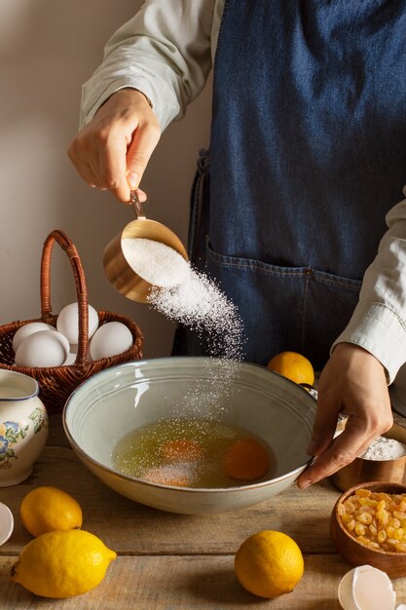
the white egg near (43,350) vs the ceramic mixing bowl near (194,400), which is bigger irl the ceramic mixing bowl
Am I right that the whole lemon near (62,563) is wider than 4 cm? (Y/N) Y
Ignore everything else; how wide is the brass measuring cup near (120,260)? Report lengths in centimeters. 8.2 cm
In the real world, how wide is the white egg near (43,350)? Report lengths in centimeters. 3.9 cm
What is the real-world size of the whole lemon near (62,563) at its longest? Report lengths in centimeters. 8.7 cm
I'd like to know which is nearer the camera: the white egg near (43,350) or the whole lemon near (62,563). the whole lemon
